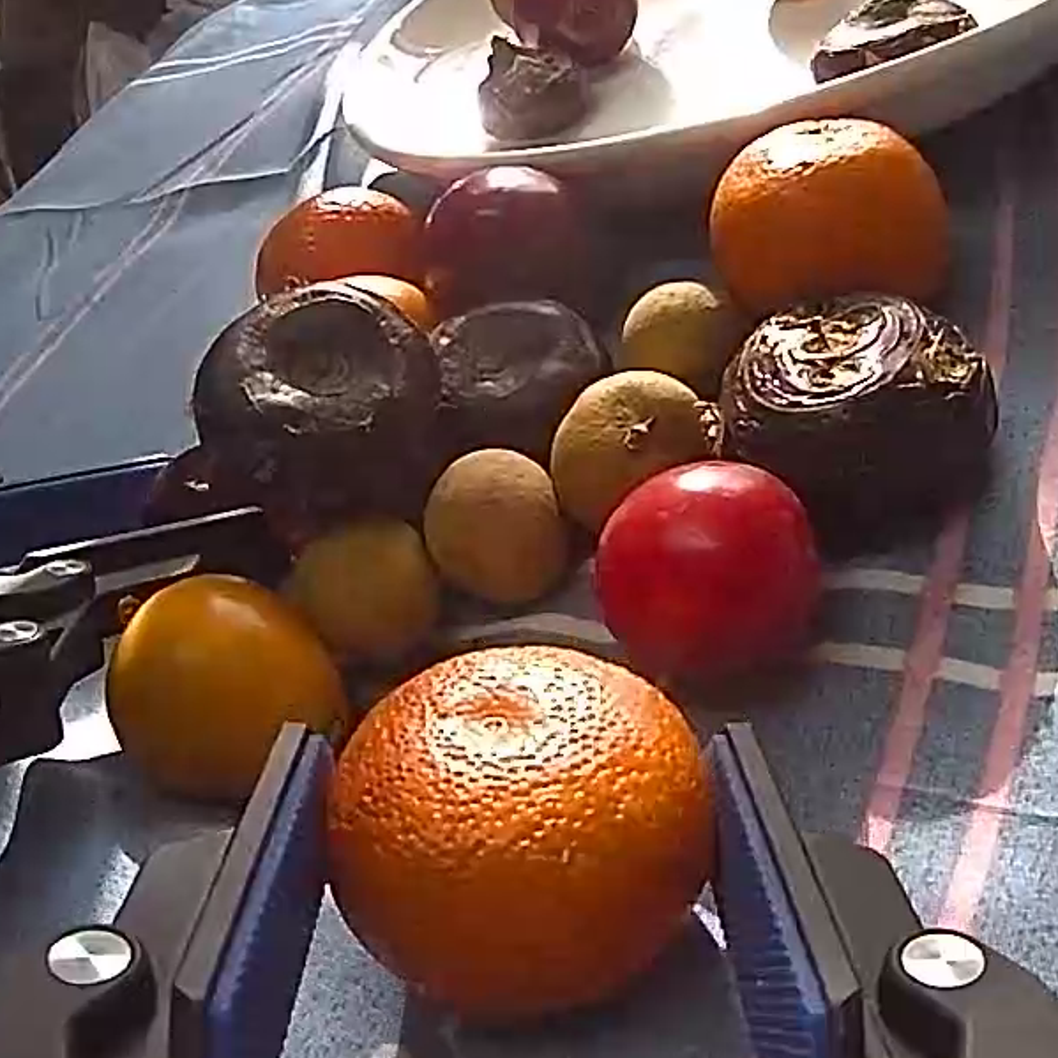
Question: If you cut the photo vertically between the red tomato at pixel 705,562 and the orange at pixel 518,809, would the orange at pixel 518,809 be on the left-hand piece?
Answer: yes

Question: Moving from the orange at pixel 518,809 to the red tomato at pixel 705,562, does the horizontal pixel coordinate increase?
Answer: yes

